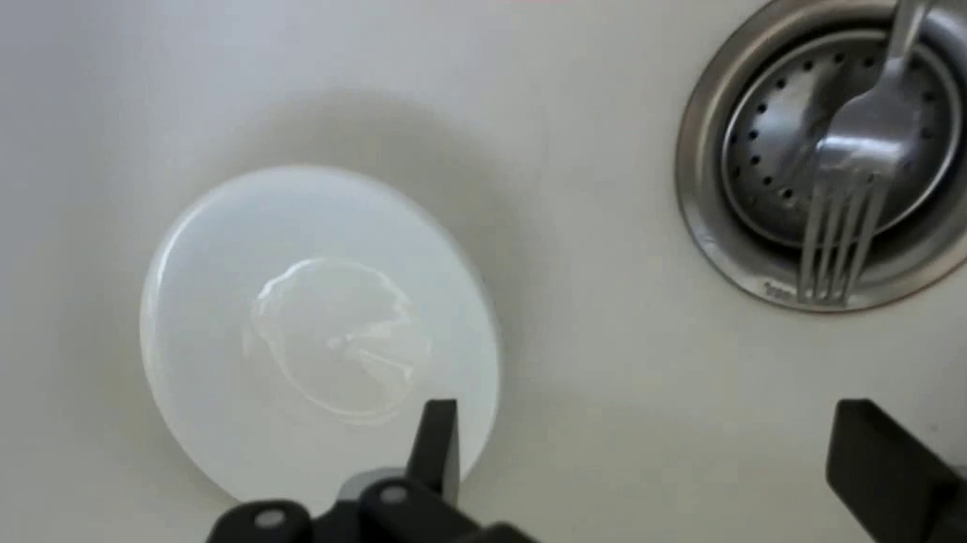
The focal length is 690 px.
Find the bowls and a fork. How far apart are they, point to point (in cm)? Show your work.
Bowls: at (312, 331), depth ≈ 28.6 cm
Fork: at (860, 141), depth ≈ 24.3 cm
Offset in the image plane ≈ 21.5 cm
Depth offset = 28.6 - 24.3 = 4.3 cm
Total distance = √(offset in the image plane² + depth offset²) = √(21.5² + 4.3²) = 21.9 cm
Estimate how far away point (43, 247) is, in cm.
29.7
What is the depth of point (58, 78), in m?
0.27
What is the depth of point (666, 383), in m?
0.28
